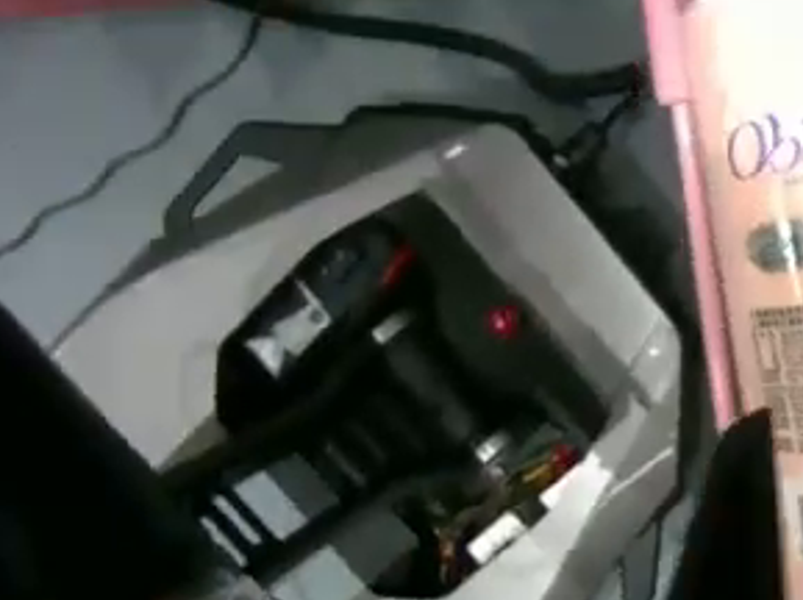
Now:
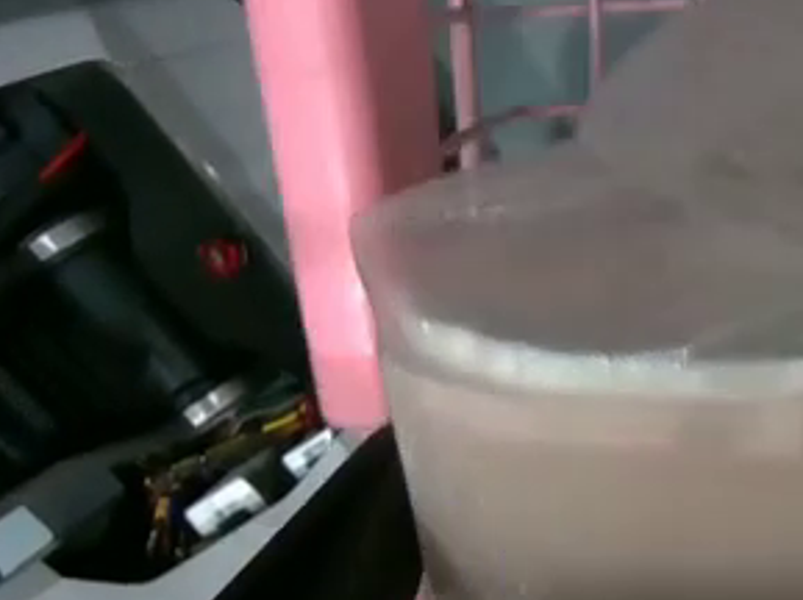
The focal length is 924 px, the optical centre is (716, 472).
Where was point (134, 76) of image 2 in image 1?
[445, 196]
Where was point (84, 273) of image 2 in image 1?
[403, 353]
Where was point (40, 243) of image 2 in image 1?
[375, 332]
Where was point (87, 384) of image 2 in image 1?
[406, 433]
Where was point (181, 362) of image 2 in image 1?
[465, 419]
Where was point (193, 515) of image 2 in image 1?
[473, 548]
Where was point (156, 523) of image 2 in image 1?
[445, 559]
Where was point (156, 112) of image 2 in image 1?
[457, 221]
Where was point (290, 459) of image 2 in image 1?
[545, 497]
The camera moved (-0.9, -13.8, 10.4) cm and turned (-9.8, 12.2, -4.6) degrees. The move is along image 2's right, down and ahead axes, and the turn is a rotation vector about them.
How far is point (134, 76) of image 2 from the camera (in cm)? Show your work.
In image 1: (445, 196)
Lens distortion: small
Without the rotation = (445, 196) rotated by (9.8, -12.2, 4.6) degrees = (217, -58)
Disparity in y = -58 - 76 = -134 px
Pixels from centre = -58 - 472 = -530 px
Depth = (focal length * move down - pixels from centre * move ahead) / disparity = (924 * (-13.8) - (-530) * 10.4) / (-134) = (-12751.2 - (-5512)) / (-134) = -7239.2 / (-134) = 54.0 cm
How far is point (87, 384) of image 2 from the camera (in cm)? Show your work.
In image 1: (406, 433)
Lens distortion: small
Without the rotation = (406, 433) rotated by (9.8, -12.2, 4.6) degrees = (166, 222)
Disparity in y = 222 - 384 = -162 px
Pixels from centre = 222 - 472 = -250 px
Depth = (focal length * move down - pixels from centre * move ahead) / disparity = (924 * (-13.8) - (-250) * 10.4) / (-162) = (-12751.2 - (-2600)) / (-162) = -10151.2 / (-162) = 62.7 cm
